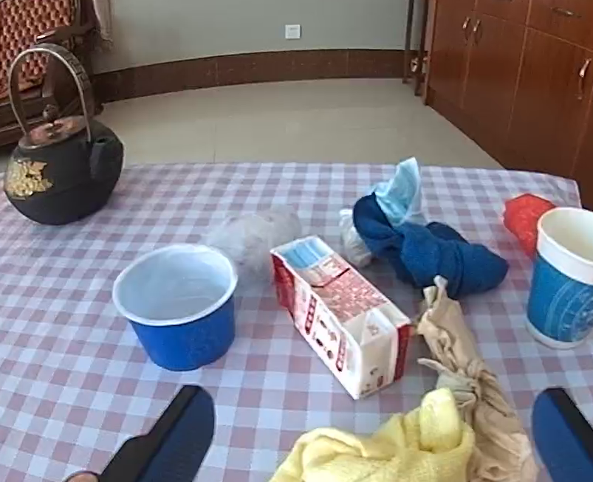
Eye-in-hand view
quick q: the tall blue-patterned paper cup @ (x=580, y=277) under 10 cm from the cam?

no

quick q: the red-and-white milk carton @ (x=340, y=317) under 13 cm from the cam?

no

quick q: the beige knotted cloth @ (x=474, y=402) under 9 cm from the cam?

no

quick q: the red wrapper @ (x=526, y=218) under 57 cm from the cam?

yes

